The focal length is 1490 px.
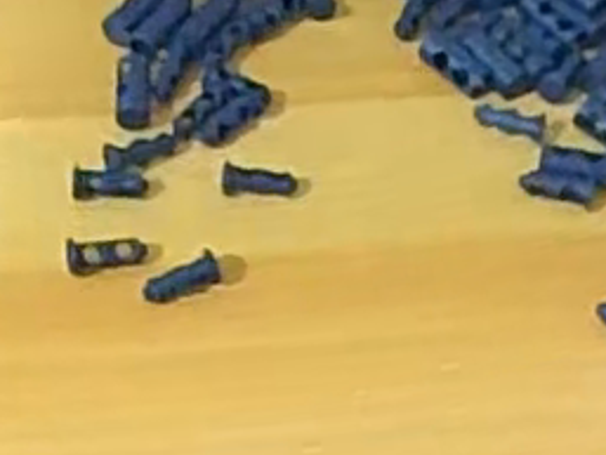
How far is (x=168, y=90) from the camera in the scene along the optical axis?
34.1 centimetres

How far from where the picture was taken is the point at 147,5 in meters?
0.357

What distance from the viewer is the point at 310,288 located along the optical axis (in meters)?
0.313

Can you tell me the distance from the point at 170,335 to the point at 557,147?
101 millimetres

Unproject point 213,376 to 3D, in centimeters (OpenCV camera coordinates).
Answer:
(-1.8, 2.9, 29.5)

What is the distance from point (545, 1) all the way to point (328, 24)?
5.4 cm

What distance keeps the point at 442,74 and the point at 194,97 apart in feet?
0.193

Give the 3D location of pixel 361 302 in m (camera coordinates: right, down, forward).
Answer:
(0.012, 0.016, 0.312)

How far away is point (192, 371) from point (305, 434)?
0.026 meters

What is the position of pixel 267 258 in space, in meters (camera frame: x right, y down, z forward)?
(-0.008, 0.007, 0.317)

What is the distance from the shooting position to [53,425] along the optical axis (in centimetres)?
28.4

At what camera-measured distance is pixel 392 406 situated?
295mm

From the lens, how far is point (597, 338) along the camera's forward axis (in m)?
0.309

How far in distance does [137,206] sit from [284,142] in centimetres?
3.8

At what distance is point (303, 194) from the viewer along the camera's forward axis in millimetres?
330

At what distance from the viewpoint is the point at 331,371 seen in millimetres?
299

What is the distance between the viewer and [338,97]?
1.141 ft
